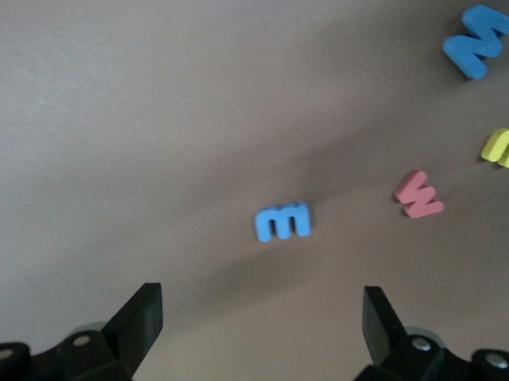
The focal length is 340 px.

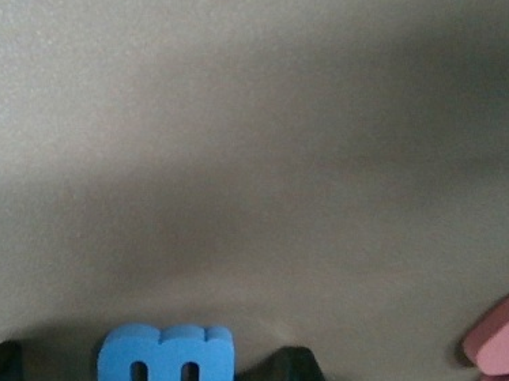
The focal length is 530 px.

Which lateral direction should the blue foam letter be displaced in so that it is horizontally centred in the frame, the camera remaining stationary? right
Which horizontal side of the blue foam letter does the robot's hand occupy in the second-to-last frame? left
